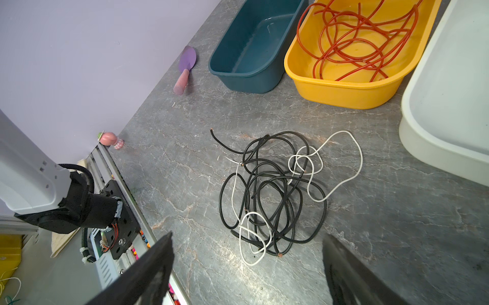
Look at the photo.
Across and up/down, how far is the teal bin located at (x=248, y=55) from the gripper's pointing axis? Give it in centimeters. 0.9 centimeters right, then 8.6 centimeters up
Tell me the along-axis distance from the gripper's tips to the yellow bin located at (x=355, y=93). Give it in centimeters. 16.1 centimeters
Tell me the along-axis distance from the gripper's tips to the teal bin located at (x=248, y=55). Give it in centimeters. 41.3 centimeters
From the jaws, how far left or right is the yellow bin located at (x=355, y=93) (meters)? 0.141 meters right
